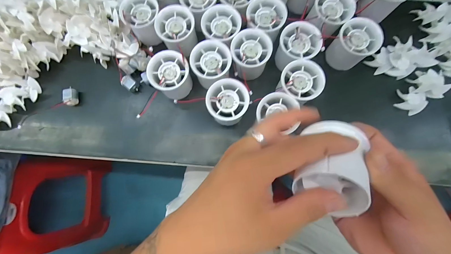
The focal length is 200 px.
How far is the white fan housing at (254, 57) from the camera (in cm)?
29.6
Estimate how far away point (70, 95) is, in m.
0.311
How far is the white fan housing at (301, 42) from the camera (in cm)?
29.7
